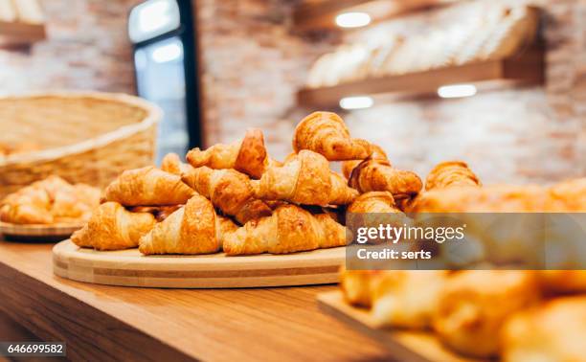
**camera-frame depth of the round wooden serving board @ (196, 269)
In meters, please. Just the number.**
1.068

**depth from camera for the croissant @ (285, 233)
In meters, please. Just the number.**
1.066

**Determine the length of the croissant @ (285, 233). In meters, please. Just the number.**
0.137

